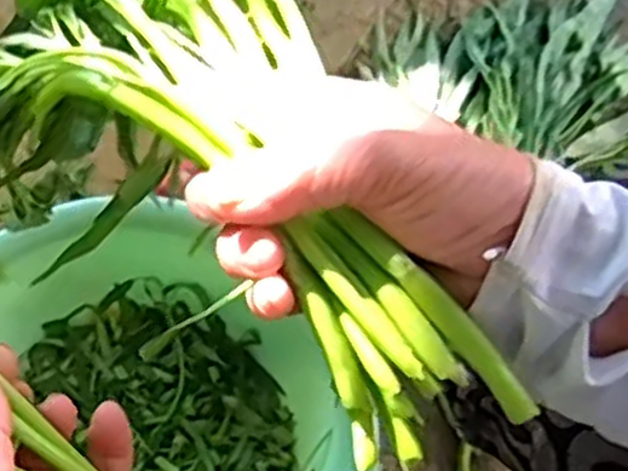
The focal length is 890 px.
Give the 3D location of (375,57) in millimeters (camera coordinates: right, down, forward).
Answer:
(52, -165, 880)

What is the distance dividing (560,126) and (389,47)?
0.172 m

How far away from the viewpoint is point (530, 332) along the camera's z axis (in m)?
0.292

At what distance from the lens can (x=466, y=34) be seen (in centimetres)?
87.8

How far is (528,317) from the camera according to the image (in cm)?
28.8

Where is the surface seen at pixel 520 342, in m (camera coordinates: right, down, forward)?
(0.063, 0.035, 0.296)

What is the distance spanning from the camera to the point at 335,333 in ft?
0.969

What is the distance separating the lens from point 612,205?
29.1 centimetres

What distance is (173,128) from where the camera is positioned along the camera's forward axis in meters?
0.294

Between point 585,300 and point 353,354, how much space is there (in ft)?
0.232

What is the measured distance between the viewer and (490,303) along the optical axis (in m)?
0.290

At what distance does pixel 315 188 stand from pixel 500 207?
55 millimetres

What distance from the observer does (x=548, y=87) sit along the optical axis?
87.2 centimetres

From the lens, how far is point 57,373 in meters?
0.716

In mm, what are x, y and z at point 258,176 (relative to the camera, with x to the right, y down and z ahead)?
(-20, -19, 303)
